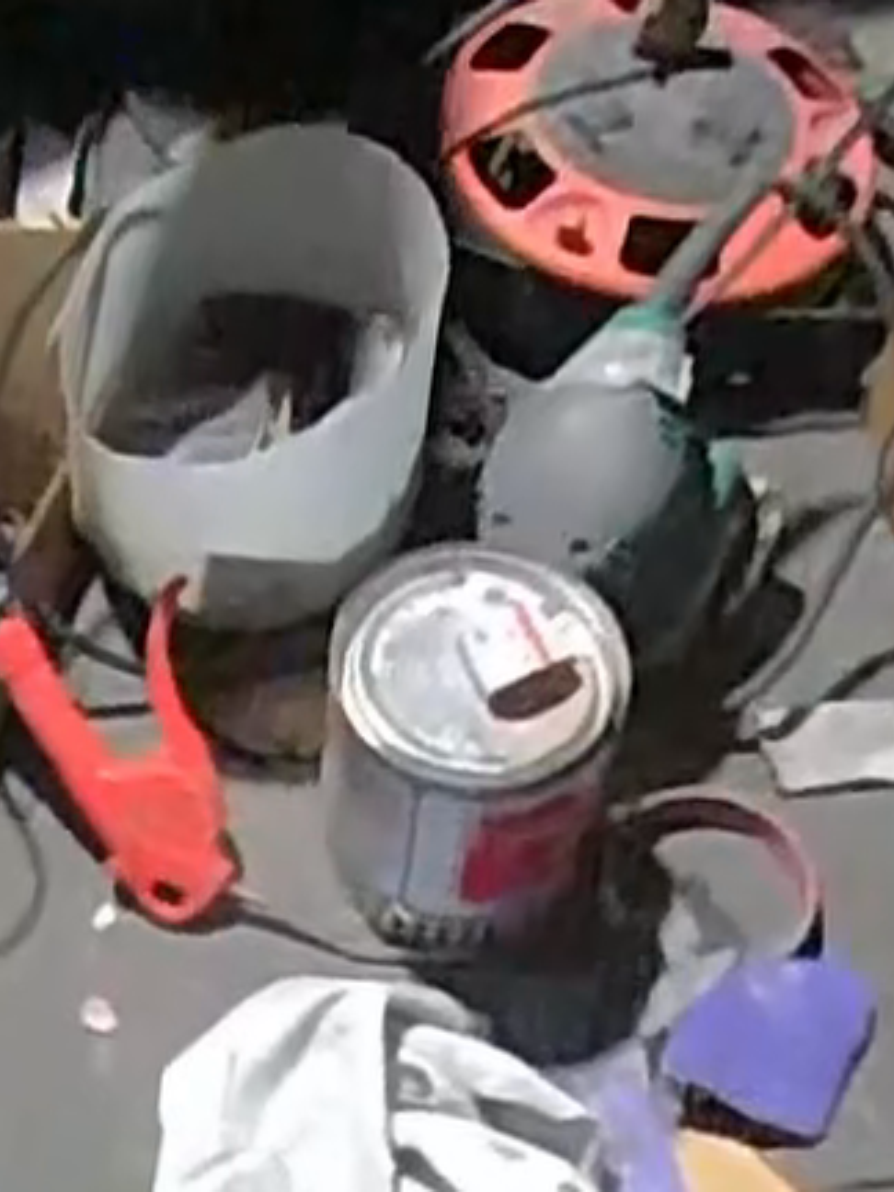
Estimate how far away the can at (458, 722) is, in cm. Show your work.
Endpoints: (470, 543), (470, 950)
True size ≈ 15.4 cm
Size in pixels = 950 - 543 = 407 px
Focal length ≈ 2060 px
Distance from the camera = focal length * true size / size in pixels = 2060 * 15.4 / 407 = 77.9 cm
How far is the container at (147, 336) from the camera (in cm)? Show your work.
Endpoints: (261, 127), (258, 630)
True size ≈ 20.8 cm
Size in pixels = sqrt((261 - 258)^2 + (630 - 127)^2) = 503 px
Distance from the camera = focal length * true size / size in pixels = 2060 * 20.8 / 503 = 85.2 cm
